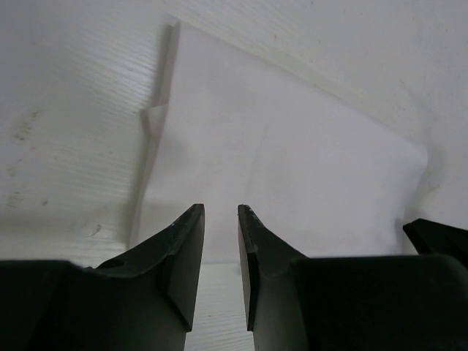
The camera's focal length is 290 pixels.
Depth-wise, along the approach, the fabric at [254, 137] lies in front of the fingers by 83 mm.
From the hand's current position, the fabric is to the right.
